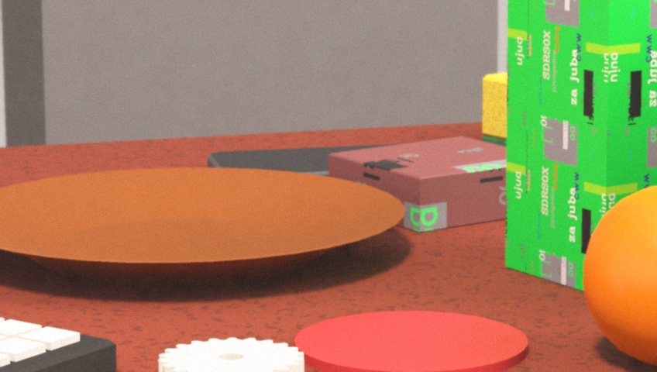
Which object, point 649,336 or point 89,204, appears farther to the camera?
point 89,204

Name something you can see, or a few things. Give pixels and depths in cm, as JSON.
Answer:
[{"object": "box", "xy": [433, 180], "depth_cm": 113.2}, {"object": "plate", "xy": [187, 223], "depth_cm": 113.8}]

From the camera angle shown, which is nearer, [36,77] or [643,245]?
[643,245]

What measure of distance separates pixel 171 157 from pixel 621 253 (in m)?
0.49

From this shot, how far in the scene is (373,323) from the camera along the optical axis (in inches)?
37.49

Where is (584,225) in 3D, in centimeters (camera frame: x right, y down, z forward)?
(10.8, 1.7, 101.0)

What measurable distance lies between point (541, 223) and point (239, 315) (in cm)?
14.4

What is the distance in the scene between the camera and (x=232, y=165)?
4.130 ft

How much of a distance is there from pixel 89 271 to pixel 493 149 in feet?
0.84

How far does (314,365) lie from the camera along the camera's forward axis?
35.56 inches

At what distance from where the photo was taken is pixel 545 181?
1030 millimetres

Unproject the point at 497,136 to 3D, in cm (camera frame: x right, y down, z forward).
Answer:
(9.5, -2.8, 134.1)

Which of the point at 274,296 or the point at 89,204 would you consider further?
the point at 89,204

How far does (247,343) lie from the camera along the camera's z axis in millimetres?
883

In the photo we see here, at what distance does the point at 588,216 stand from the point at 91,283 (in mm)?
217

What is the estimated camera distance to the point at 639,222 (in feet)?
2.88

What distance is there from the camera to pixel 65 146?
1.36 meters

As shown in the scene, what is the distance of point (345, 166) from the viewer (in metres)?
1.18
